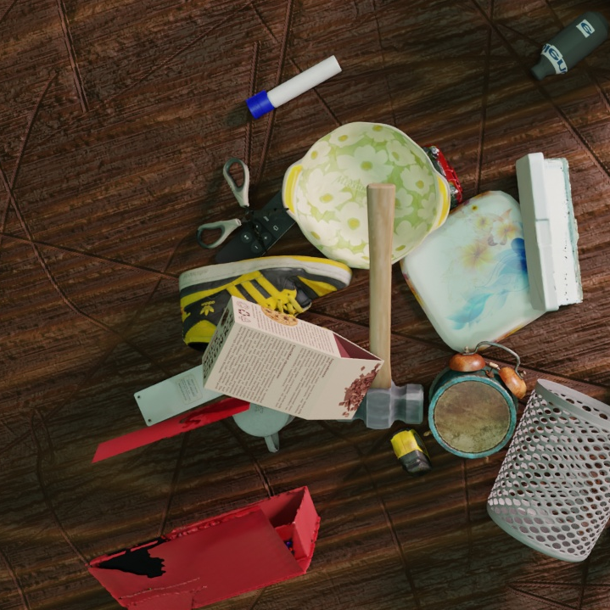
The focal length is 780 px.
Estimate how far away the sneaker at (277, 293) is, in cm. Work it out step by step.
Edge pixels: (182, 329), (349, 268)
Physical span across the view ≈ 23.2 cm
Span in pixels = √((349 − 182)² + (329 − 268)²) = 178 px
Depth = focal length × physical span ÷ span in pixels = 780 × 23.2 ÷ 178 = 101.7 cm
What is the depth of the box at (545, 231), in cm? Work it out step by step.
Edge pixels: (540, 152), (558, 309)
Physical span across the view ≈ 20.3 cm
Span in pixels = √((558 − 540)² + (309 − 152)²) = 158 px
Depth = focal length × physical span ÷ span in pixels = 780 × 20.3 ÷ 158 = 100.2 cm
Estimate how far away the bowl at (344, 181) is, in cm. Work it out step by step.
Edge pixels: (309, 242), (421, 146)
Physical span across the view ≈ 19.6 cm
Span in pixels = √((421 − 309)² + (242 − 146)²) = 148 px
Depth = focal length × physical span ÷ span in pixels = 780 × 19.6 ÷ 148 = 103.3 cm
